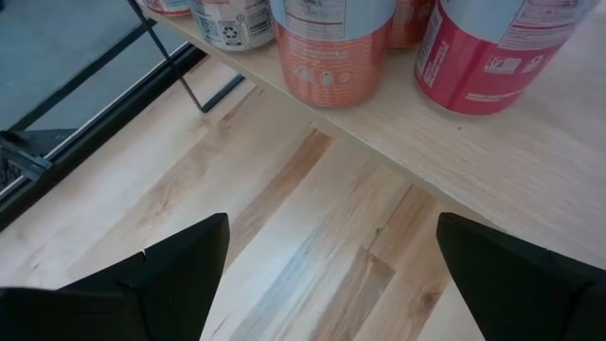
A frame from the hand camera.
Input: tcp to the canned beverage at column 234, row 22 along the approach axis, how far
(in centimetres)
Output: Approximately 12 cm
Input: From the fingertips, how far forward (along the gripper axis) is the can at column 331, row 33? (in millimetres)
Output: Approximately 58 mm
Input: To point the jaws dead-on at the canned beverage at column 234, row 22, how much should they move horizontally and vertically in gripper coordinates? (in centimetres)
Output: 6 cm to the left; 8 cm up
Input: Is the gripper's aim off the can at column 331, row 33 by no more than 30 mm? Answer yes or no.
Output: No
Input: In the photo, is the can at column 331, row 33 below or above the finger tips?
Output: Above
